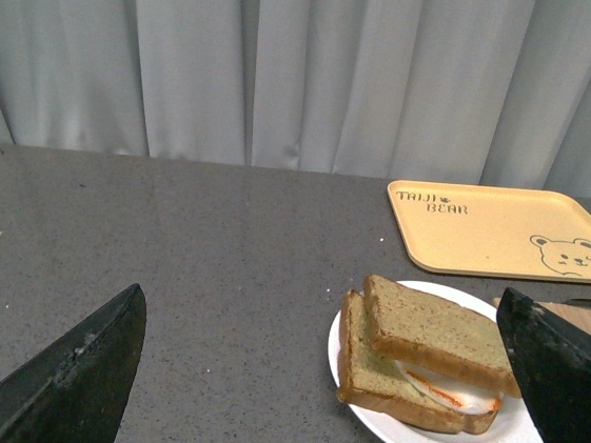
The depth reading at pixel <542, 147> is 68.8 centimetres.
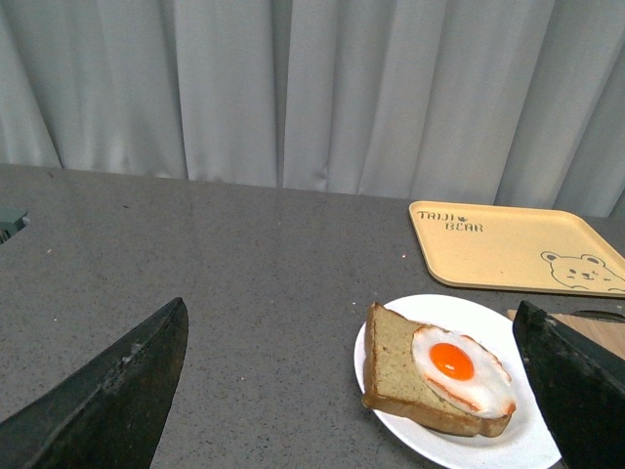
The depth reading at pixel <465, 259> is 58.0 centimetres.
